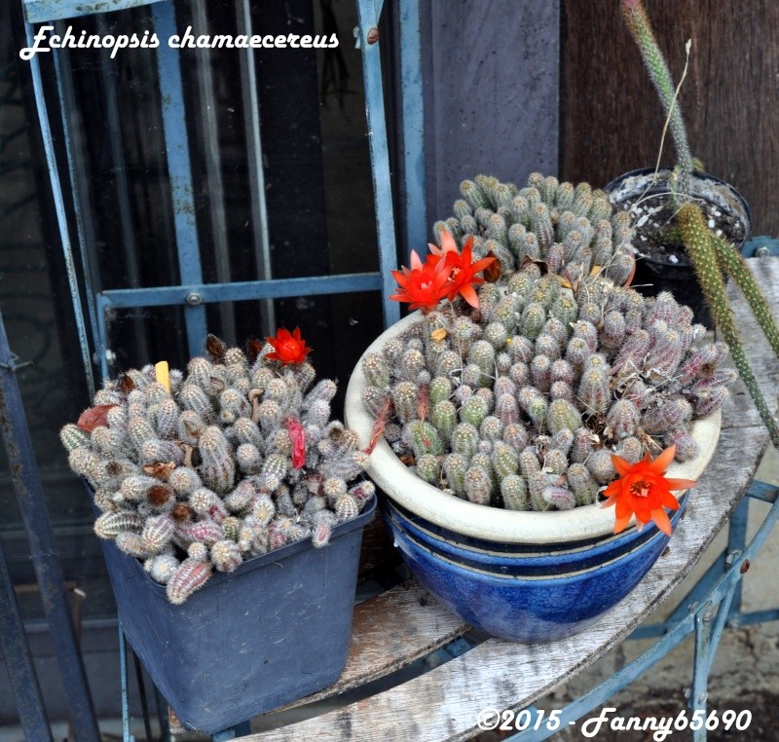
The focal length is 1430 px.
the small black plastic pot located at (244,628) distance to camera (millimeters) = 862
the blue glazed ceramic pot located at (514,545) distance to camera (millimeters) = 869
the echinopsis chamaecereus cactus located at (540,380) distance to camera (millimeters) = 904
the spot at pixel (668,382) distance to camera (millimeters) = 921
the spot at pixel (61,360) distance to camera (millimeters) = 1267
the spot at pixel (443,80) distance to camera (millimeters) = 1189
